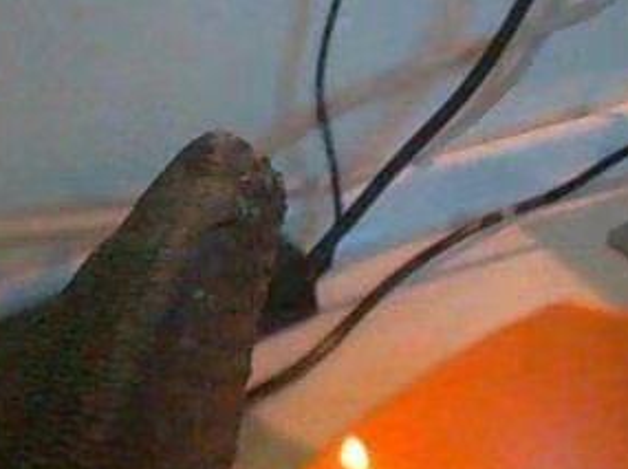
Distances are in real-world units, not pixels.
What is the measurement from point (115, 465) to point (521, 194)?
0.404m

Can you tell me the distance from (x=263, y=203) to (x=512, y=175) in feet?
1.226

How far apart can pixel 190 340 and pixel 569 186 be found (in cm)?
40.8

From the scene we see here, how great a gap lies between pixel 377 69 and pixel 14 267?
181 mm

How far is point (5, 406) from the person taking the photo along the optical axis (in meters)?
0.069

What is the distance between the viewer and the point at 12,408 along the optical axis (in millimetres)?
69

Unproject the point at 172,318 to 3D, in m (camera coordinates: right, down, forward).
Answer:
(-0.011, 0.007, 0.076)

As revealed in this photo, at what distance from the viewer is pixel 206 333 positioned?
80 millimetres

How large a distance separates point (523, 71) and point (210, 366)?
1.286 feet

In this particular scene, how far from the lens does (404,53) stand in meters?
0.422

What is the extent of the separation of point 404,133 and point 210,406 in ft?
1.208

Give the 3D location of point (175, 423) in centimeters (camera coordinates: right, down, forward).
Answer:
(-1.1, 1.5, 7.5)

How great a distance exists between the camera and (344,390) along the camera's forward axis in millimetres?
354

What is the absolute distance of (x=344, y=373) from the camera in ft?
1.193

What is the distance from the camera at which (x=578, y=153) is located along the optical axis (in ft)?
1.507

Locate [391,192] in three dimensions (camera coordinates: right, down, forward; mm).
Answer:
(39, -20, 440)

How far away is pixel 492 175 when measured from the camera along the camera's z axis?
1.475 ft

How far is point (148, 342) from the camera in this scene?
0.073 m
